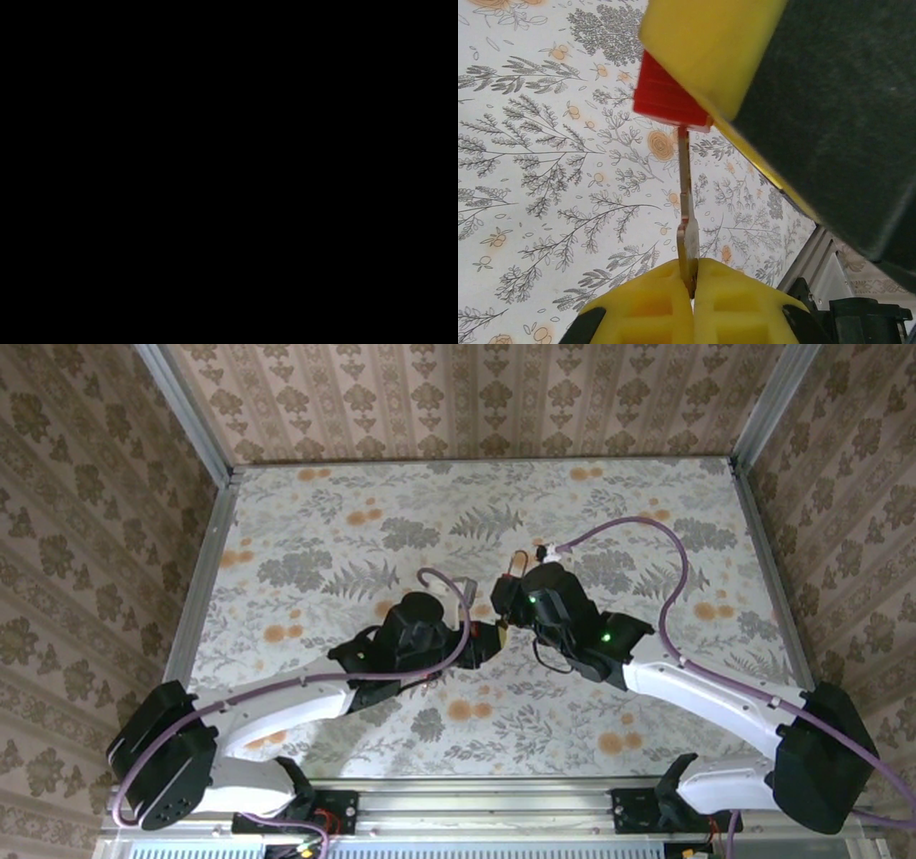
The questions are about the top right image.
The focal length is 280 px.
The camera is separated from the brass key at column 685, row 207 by 8.4 cm.
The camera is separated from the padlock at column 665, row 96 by 7.1 cm.
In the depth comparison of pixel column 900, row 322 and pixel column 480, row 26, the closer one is pixel column 480, row 26.
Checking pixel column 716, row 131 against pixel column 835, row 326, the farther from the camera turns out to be pixel column 716, row 131.
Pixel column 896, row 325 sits 29.4 cm from the camera.
